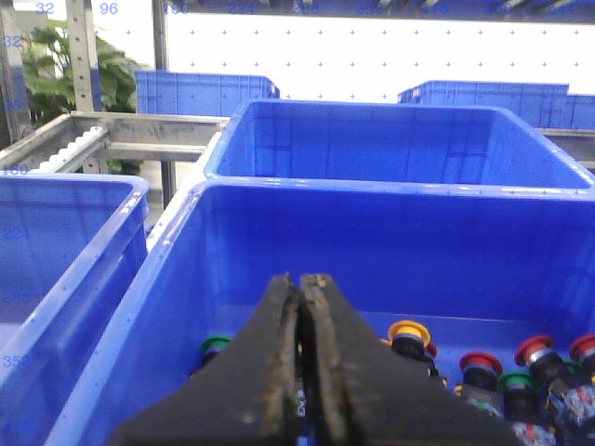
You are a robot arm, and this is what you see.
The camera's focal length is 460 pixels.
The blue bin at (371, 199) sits 17.9 inches from the camera.
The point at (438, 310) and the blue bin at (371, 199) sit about 6.4 inches from each other.
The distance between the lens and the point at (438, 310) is 20.3 inches.
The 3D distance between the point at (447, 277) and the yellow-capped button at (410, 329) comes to 3.7 inches.
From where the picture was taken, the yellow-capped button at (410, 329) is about 16.9 inches away.
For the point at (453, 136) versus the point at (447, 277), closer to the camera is the point at (447, 277).
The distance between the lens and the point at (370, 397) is 2.5 inches.
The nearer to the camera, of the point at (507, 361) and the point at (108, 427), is the point at (108, 427).
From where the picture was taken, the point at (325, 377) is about 2.9 inches away.
